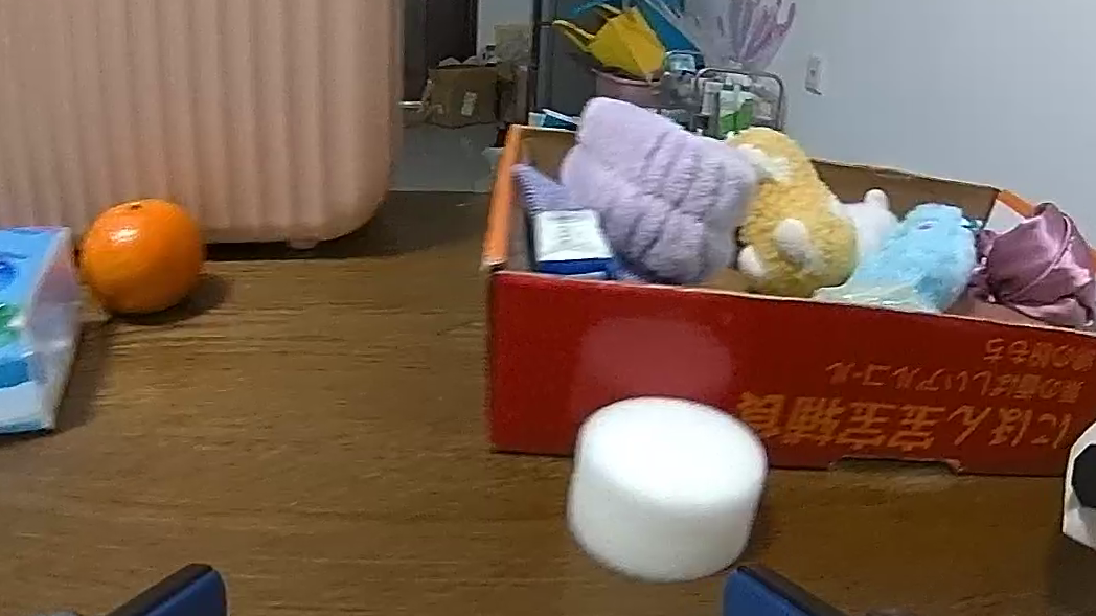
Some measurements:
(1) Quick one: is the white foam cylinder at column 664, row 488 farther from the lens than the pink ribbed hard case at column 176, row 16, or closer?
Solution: closer
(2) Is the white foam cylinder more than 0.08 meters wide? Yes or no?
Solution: no
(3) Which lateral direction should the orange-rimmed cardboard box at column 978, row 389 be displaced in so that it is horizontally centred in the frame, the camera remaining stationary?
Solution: left
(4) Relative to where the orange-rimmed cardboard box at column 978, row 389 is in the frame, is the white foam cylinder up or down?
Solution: down
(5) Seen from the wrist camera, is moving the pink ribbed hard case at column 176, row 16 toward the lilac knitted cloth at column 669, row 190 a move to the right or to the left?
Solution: right
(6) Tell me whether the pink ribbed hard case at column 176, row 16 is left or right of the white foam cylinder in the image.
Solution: left
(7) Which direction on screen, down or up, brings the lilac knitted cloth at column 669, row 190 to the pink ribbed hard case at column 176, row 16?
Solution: up
